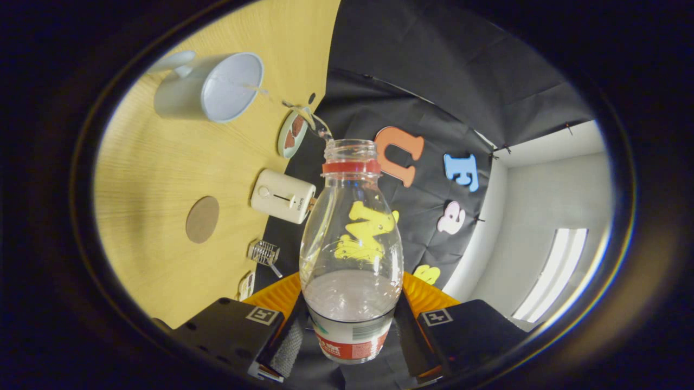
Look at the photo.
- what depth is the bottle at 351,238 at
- 0.079m
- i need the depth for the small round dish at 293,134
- 0.527m
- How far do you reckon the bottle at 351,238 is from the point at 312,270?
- 0.029m
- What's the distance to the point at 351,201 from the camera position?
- 0.083m
